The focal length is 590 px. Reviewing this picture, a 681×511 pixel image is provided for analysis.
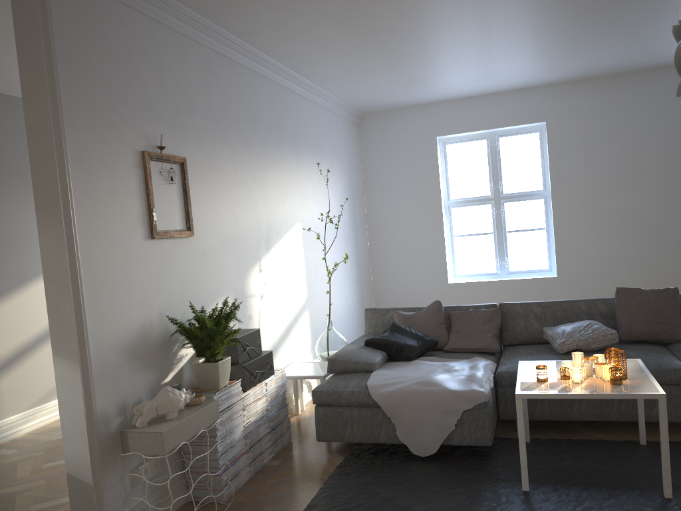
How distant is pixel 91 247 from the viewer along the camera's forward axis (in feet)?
8.93

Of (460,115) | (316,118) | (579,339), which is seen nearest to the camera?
(579,339)

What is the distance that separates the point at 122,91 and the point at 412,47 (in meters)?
2.48

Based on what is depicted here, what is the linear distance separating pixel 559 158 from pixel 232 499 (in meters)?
5.04

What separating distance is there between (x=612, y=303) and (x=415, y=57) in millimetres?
2498

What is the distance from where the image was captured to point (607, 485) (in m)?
2.96

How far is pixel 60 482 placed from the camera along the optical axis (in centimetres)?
367

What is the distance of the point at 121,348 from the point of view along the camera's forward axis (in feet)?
9.41

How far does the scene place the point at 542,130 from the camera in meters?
6.67

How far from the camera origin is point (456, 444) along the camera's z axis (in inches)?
135

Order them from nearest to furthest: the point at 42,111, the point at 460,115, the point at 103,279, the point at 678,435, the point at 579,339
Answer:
the point at 42,111
the point at 103,279
the point at 678,435
the point at 579,339
the point at 460,115

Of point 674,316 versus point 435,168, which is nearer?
point 674,316

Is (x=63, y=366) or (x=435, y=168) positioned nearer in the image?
(x=63, y=366)

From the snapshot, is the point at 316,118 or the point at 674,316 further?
the point at 316,118

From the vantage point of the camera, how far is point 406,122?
6.94m

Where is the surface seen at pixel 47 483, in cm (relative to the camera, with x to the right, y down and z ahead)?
(-183, 136, 368)

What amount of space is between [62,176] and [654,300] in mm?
3759

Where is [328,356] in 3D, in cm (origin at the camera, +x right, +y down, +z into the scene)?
(-10, 74, 471)

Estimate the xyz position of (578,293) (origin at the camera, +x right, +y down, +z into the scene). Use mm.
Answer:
(2626, 311, 6494)

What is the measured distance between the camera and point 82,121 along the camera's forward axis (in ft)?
8.93

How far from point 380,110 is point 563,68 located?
6.84ft

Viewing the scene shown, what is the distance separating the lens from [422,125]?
22.6 feet

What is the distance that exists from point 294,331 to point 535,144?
3.76m
